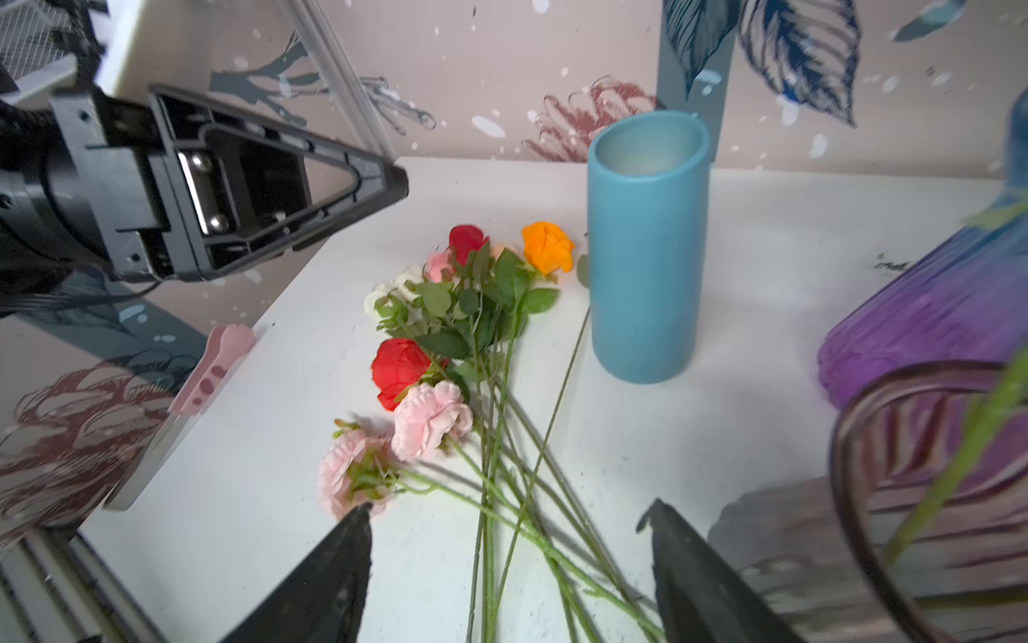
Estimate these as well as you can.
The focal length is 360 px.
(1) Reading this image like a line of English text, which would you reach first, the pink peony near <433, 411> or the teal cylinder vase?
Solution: the pink peony
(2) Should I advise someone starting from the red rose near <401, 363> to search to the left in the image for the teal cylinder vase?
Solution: no
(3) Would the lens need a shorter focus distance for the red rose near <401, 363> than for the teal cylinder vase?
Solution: no
